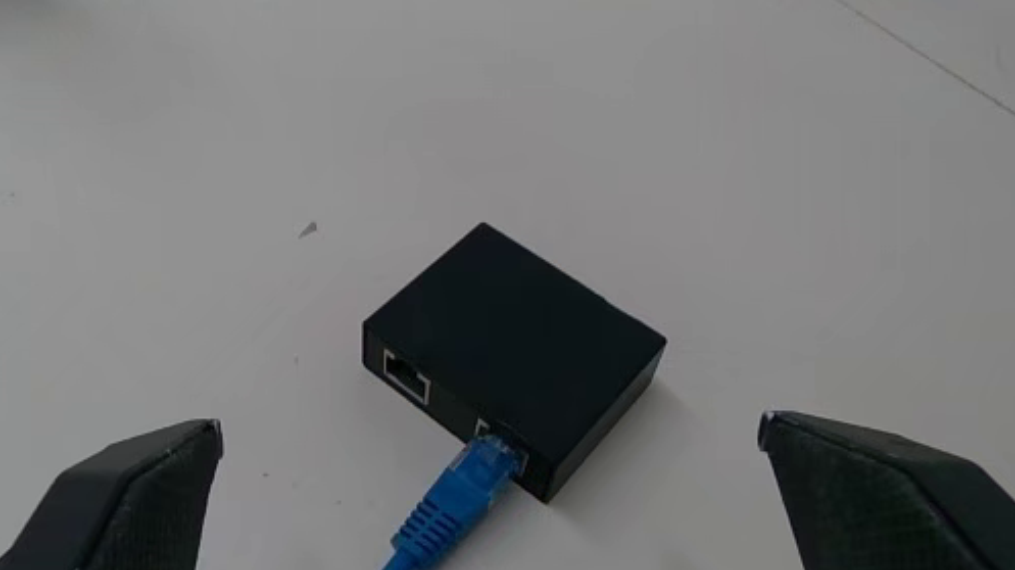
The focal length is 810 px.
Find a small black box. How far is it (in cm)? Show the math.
Pixel: (493, 340)
Edge pixels: (416, 278), (612, 426)
Size in the image = √((612 − 416)² + (426 − 278)²) = 246 px
Physical size ≈ 5.7 cm
Depth = focal length × physical size / size in the image = 810 × 5.7 / 246 = 18.8 cm
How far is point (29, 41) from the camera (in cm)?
26.3
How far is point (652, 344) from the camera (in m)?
0.182
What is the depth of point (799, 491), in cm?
9.4
